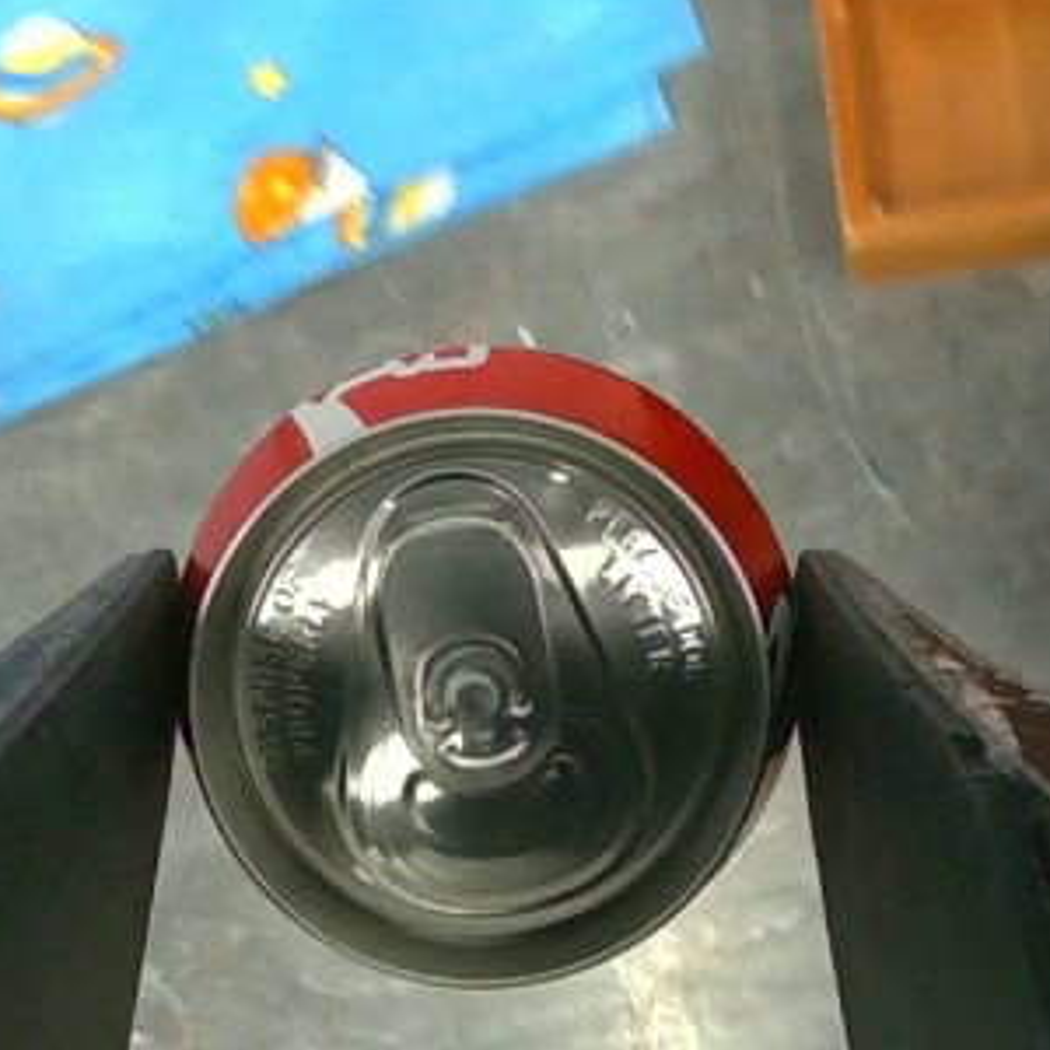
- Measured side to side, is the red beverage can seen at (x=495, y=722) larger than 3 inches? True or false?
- false
